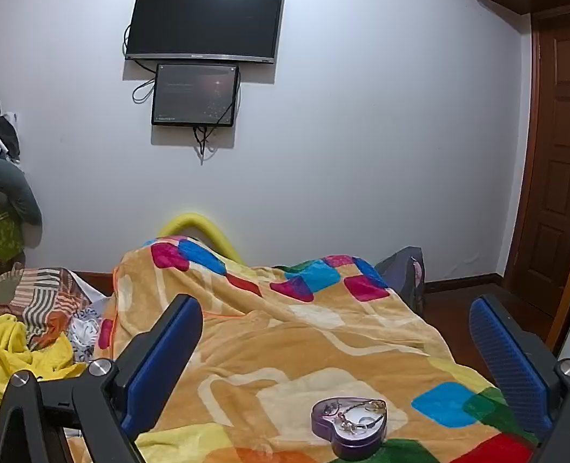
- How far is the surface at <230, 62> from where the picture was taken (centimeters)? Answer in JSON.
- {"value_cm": 138.2}
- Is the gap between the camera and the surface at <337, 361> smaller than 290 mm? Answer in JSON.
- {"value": false}
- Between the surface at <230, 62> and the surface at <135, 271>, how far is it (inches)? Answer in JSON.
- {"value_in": 41.9}
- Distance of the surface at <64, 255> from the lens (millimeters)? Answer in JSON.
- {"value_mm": 1532}
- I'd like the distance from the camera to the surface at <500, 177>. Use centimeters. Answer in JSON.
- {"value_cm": 186.6}
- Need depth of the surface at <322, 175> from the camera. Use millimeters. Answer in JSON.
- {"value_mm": 1659}
